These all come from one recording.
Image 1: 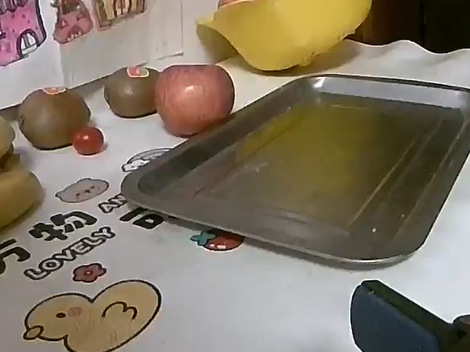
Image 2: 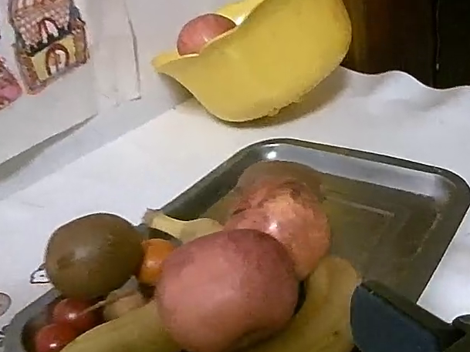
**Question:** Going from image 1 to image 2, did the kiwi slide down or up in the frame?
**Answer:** Down

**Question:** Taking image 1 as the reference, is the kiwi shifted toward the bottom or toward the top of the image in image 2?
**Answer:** Toward the bottom

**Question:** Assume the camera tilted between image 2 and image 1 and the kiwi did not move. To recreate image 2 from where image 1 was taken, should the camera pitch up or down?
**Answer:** Up

